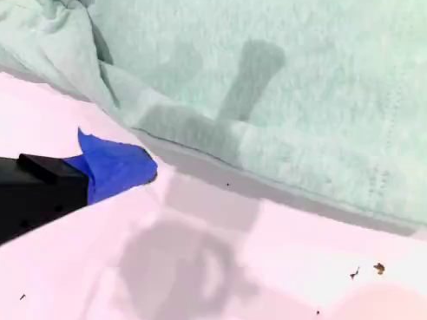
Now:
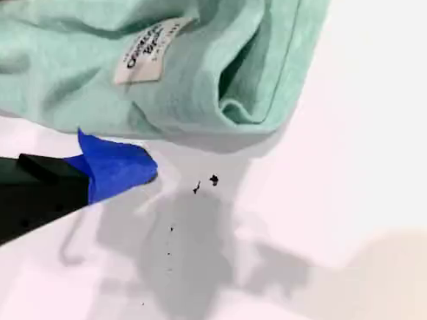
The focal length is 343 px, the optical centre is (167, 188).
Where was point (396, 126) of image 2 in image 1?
out of view
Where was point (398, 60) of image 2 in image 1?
out of view
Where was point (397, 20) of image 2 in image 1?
out of view
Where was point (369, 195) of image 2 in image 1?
out of view
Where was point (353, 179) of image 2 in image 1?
out of view
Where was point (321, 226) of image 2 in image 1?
out of view
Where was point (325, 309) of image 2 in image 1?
out of view
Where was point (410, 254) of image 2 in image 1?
out of view
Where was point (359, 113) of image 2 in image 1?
out of view
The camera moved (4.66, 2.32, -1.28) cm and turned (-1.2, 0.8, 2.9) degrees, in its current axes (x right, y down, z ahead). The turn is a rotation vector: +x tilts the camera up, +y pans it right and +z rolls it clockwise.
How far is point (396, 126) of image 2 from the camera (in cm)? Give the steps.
In image 1: out of view, so can't triangulate
Depth by eye ≈ 9.4 cm
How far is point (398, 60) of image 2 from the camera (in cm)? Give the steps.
In image 1: out of view, so can't triangulate
Depth by eye ≈ 9.6 cm
